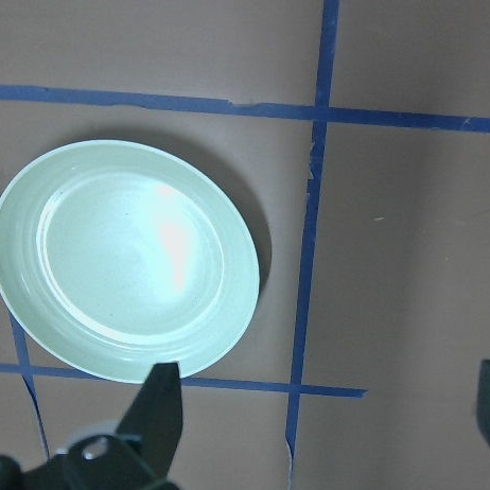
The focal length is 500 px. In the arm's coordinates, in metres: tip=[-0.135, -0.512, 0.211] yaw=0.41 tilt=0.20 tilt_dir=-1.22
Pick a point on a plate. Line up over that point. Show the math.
Plate: pixel (125, 262)
Where the gripper would land: (317, 188)
Offset right in the picture ≈ -0.148 m
Offset up in the picture ≈ -0.055 m
Picture right, in the arm's axes = (cos(yaw), sin(yaw)) = (cos(0.41), sin(0.41)) = (0.917, 0.399)
Picture up, in the arm's axes = (-sin(yaw), cos(yaw)) = (-0.399, 0.917)
Move = offset right × picture right + offset up × picture up = -0.148 × (0.917, 0.399) + (-0.055) × (-0.399, 0.917) = (-0.114, -0.109) m
Goal = tip + move = (-0.135, -0.512) + (-0.114, -0.109) = (-0.249, -0.621) m
Length of the move = √((-0.114)² + (-0.109)²) = 0.158 m
Lined up before the move (within 0.02 m)? 0.158 ≥ 0.02, so no
